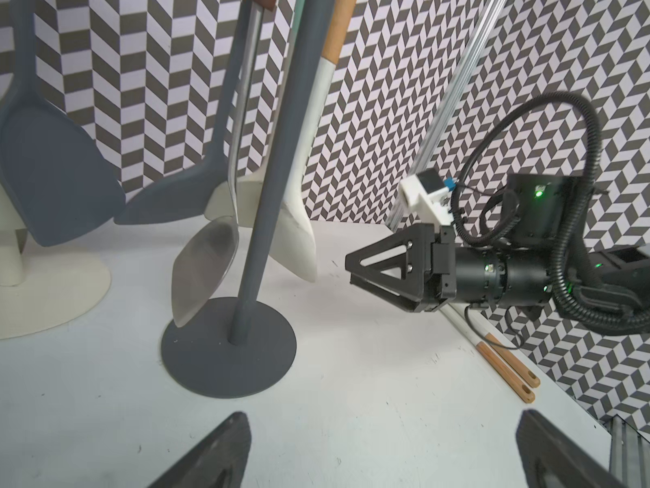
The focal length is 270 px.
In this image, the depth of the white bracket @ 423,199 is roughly 29 cm.
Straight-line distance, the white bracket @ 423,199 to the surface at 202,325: 30 cm.
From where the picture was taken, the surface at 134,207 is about 33 cm away.
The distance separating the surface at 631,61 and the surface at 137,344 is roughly 89 cm.
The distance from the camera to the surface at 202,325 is 35 cm.
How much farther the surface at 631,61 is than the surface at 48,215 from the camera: 20 cm.
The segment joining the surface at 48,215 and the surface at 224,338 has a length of 18 cm.
